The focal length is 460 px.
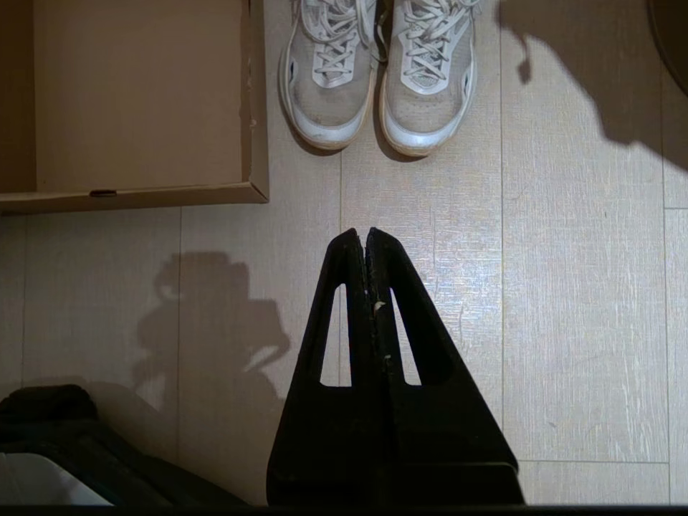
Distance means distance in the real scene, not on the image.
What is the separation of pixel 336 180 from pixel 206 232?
179 millimetres

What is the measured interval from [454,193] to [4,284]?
0.60m

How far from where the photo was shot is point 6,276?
1.913 ft

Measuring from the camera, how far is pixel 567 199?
23.26 inches

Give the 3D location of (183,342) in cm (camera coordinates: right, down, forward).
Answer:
(-20.6, 10.9, 58.3)

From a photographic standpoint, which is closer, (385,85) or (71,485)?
(71,485)

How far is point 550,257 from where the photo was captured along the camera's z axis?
58.9cm

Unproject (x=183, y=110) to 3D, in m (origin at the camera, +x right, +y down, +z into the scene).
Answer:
(-0.209, -0.192, 0.590)

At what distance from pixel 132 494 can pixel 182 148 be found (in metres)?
0.41

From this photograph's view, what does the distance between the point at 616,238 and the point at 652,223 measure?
0.05m

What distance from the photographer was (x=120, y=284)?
22.99 inches

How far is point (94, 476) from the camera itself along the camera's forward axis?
337 mm

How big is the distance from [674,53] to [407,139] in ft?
1.19

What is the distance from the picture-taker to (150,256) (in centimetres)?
58.5

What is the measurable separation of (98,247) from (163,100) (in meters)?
0.21

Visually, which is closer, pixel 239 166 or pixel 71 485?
pixel 71 485

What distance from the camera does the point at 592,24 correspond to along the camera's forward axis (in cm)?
59.3

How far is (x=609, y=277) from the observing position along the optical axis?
59.0 cm

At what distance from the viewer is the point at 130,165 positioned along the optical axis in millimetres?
587

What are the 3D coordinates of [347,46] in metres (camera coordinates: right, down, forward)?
(0.004, -0.242, 0.528)

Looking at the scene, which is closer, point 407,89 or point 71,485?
point 71,485
